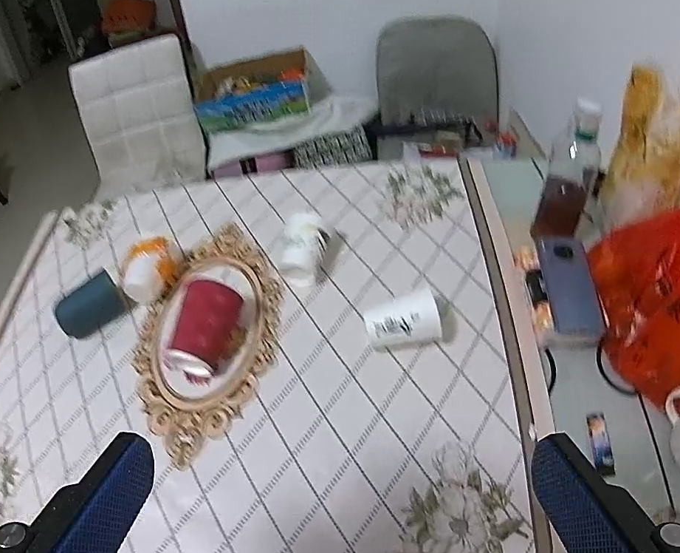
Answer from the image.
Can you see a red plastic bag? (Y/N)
Y.
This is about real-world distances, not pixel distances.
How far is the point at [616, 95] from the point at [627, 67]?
0.068 m.
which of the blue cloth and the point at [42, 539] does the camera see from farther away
No blue cloth visible.
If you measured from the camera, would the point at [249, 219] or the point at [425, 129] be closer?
The point at [249, 219].
